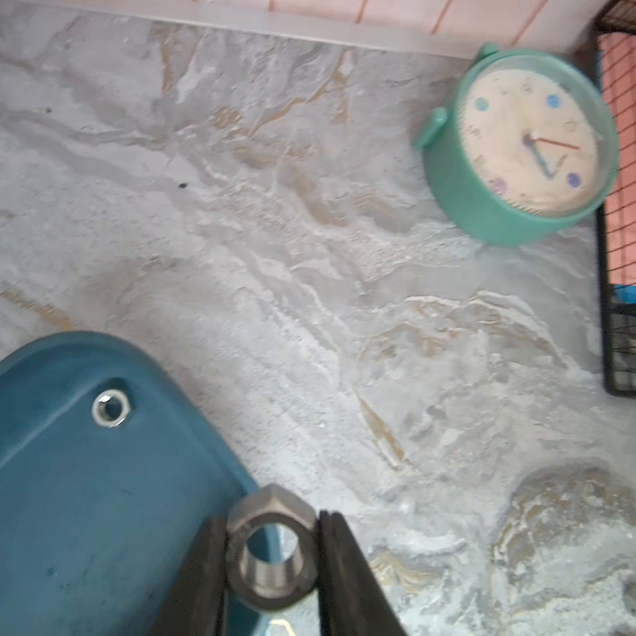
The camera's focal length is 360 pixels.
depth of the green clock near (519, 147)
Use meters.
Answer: About 0.243 meters
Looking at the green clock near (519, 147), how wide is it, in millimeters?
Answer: About 119 millimeters
